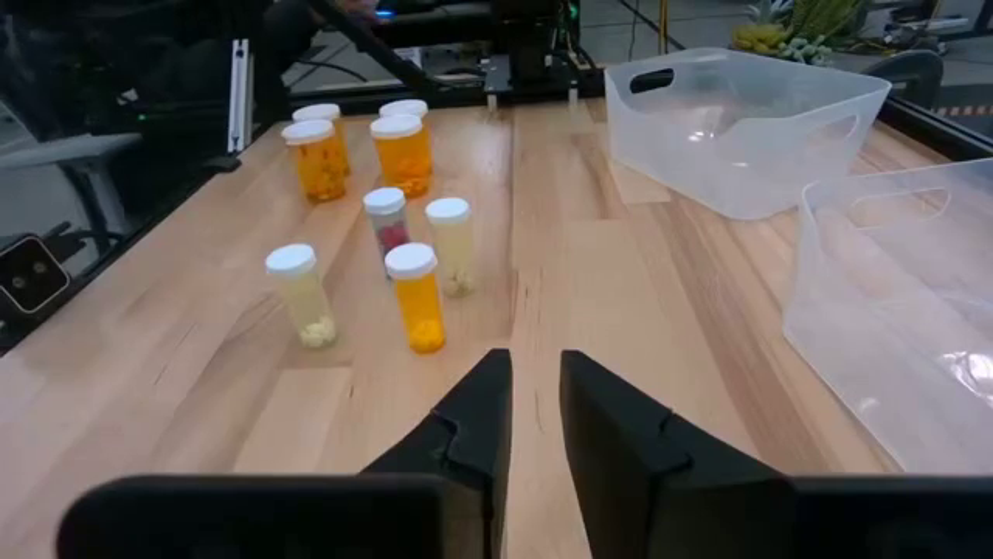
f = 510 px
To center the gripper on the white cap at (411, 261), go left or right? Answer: Left
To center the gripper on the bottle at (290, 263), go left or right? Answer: Left
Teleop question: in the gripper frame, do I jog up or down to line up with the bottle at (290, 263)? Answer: Down
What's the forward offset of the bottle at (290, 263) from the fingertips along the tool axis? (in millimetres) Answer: 165 mm
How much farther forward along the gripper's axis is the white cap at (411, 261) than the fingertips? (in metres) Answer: 0.155 m
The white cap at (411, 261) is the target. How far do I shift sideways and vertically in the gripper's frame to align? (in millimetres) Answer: 53 mm to the left, then 27 mm down
